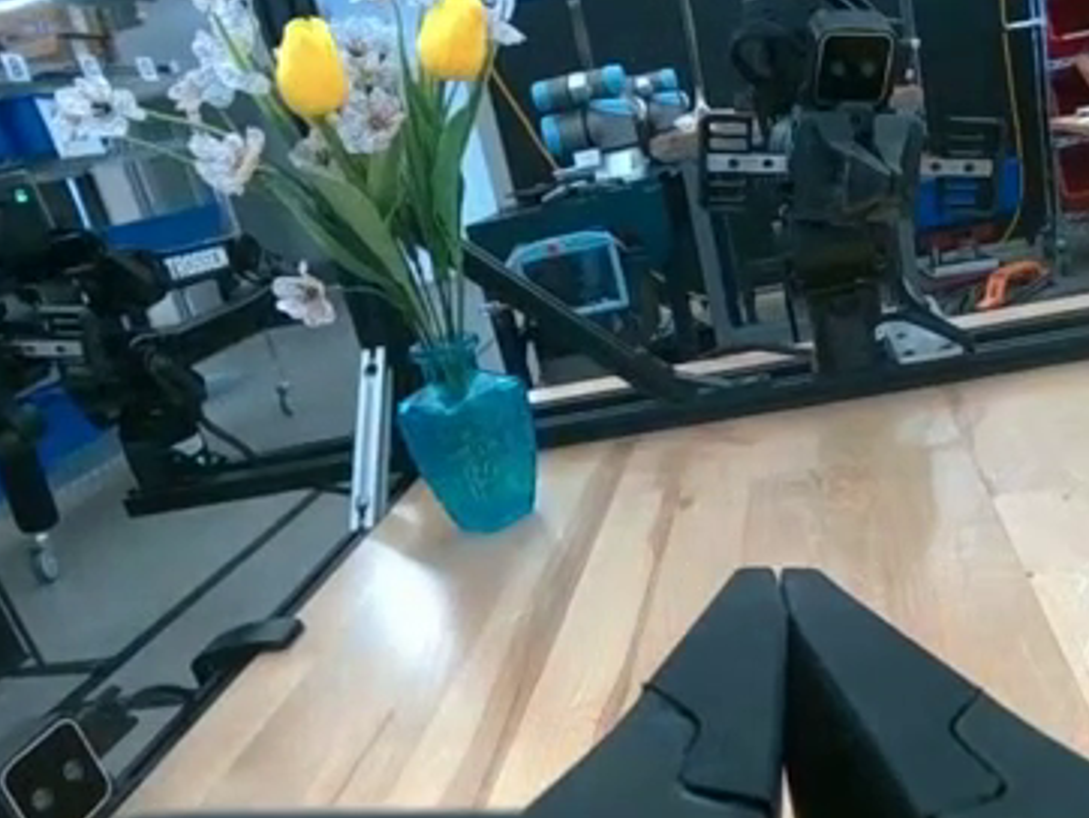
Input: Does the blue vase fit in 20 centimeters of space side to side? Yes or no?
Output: Yes.
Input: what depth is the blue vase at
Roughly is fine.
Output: 58 centimeters.
